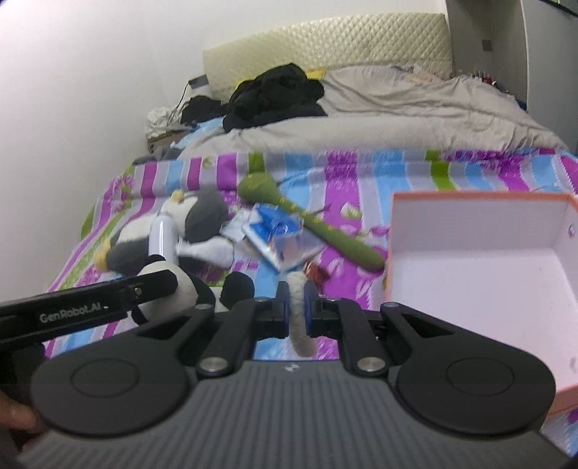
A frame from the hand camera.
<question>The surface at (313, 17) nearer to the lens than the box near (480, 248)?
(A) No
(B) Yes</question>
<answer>(A) No</answer>
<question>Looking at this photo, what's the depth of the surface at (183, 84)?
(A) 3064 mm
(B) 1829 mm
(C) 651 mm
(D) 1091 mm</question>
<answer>(B) 1829 mm</answer>
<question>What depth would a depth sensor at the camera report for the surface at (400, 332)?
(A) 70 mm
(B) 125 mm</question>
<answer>(A) 70 mm</answer>
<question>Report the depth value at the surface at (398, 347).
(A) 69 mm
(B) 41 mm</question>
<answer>(A) 69 mm</answer>
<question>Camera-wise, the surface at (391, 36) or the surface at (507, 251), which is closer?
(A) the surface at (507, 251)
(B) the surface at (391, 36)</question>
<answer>(A) the surface at (507, 251)</answer>
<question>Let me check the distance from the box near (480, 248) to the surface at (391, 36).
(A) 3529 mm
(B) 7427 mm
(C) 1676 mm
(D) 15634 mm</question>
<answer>(C) 1676 mm</answer>
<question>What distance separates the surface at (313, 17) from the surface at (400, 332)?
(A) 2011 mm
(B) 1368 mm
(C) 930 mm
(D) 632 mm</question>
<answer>(A) 2011 mm</answer>
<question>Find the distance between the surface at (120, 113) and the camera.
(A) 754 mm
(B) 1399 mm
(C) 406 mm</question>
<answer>(B) 1399 mm</answer>
